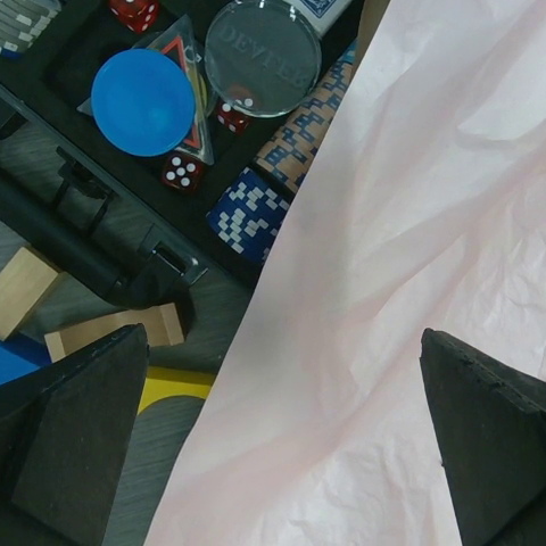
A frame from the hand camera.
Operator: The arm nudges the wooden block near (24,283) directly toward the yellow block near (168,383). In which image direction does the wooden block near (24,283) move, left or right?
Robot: right
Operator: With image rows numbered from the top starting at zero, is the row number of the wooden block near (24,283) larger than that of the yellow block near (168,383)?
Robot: no
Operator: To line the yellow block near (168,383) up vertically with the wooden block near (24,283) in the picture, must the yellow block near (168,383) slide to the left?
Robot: yes
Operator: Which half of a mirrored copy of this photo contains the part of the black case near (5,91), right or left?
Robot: right
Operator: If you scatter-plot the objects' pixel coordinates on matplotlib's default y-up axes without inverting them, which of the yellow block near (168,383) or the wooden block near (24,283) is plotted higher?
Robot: the yellow block
